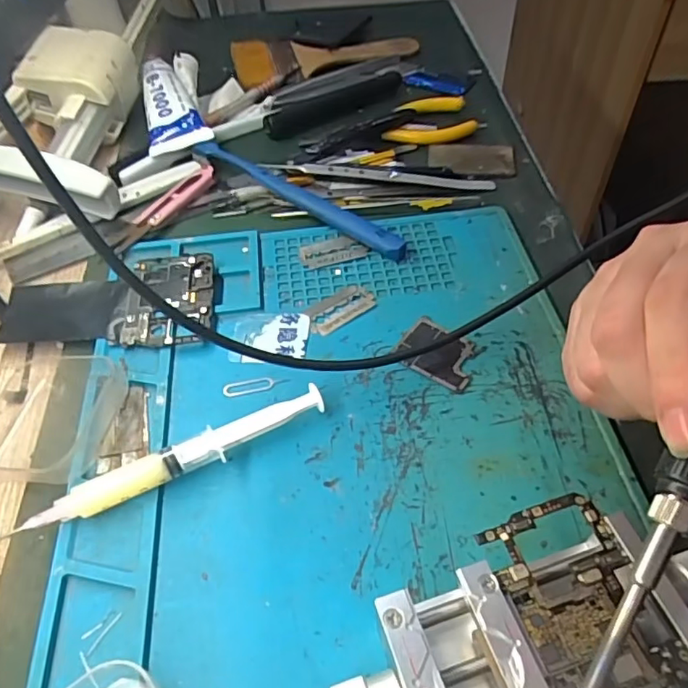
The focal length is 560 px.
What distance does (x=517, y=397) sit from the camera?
10.54 inches

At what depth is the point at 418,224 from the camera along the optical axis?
36.1 centimetres

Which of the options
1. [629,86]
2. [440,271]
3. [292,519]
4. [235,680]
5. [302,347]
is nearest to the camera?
[235,680]

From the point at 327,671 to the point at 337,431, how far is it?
0.104m

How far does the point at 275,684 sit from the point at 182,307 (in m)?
0.199

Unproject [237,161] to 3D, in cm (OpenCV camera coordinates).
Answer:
(-7.0, -12.1, 39.4)

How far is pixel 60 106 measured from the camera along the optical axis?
0.421 m

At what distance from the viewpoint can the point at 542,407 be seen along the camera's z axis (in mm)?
263

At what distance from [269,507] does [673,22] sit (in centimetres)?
77.9

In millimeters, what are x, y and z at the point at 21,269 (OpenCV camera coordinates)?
(-199, -44, 360)

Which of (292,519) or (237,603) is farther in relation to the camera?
(292,519)

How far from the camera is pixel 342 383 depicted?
280 millimetres

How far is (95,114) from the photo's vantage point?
1.401 feet

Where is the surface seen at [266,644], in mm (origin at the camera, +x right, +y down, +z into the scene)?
(-29, 113, 199)

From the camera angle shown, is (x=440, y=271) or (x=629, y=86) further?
(x=629, y=86)

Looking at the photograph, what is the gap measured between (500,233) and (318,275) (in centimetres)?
11.6

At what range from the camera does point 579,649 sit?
16.6 centimetres

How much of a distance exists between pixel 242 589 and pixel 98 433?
96mm

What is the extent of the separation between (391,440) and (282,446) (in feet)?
0.166

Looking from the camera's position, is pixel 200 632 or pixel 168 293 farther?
pixel 168 293

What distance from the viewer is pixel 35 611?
0.215 m

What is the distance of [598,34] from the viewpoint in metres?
0.838

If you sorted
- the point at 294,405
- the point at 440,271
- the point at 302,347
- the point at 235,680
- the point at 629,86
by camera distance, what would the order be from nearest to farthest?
the point at 235,680, the point at 294,405, the point at 302,347, the point at 440,271, the point at 629,86
